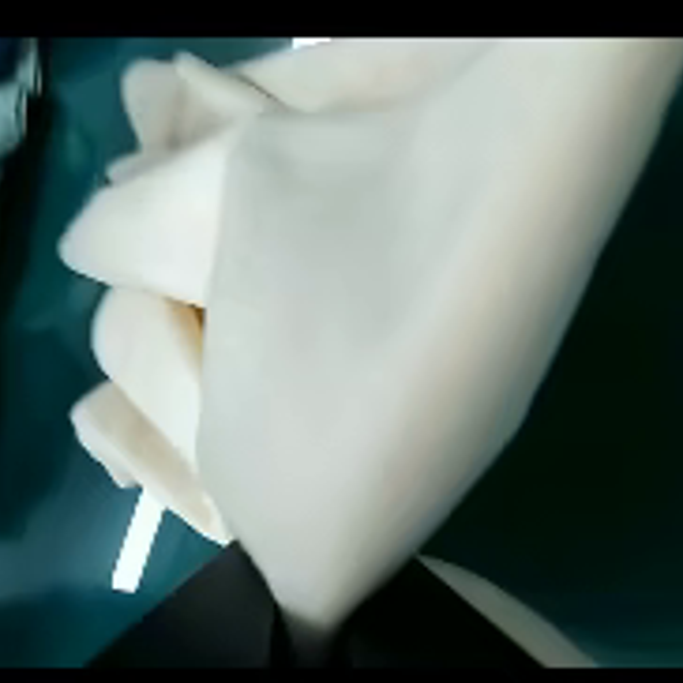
measured depth of the surface at (x=133, y=613) = 40.4 centimetres
the surface at (x=242, y=587) distance to camera = 12.5 centimetres
3D distance between the surface at (x=88, y=624) and the surface at (x=58, y=275) = 18.5 centimetres
the surface at (x=58, y=298) depth = 44.5 centimetres
the surface at (x=106, y=564) distance from lens = 42.1 centimetres
the surface at (x=242, y=587) distance from the surface at (x=58, y=298) = 35.2 centimetres
the surface at (x=88, y=624) range from camera = 43.6 centimetres
